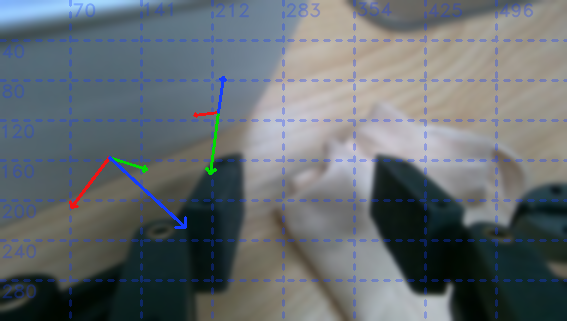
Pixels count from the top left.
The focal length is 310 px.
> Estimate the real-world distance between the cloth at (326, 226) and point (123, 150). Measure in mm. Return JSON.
{"answer_mm": 71}
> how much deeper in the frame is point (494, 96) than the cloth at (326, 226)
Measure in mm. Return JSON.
{"answer_mm": 106}
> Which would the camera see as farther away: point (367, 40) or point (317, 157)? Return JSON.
{"answer": "point (367, 40)"}
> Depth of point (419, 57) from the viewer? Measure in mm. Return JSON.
{"answer_mm": 207}
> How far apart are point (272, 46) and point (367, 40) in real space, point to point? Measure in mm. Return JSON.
{"answer_mm": 125}
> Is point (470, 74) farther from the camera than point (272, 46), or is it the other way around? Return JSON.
{"answer": "point (470, 74)"}
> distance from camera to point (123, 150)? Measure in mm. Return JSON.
{"answer_mm": 96}
